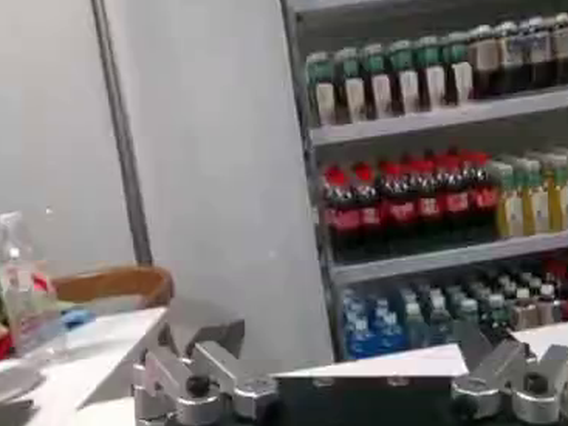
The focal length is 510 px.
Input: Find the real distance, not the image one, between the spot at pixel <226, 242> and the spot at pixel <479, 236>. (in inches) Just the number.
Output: 36.4
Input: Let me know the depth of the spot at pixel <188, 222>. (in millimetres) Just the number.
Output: 1900
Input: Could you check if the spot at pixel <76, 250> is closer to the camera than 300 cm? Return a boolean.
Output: True
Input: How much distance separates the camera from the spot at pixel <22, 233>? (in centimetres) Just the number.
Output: 77.4
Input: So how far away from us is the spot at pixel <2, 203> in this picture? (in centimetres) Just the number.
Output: 193.0
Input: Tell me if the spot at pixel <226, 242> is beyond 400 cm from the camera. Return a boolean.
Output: False
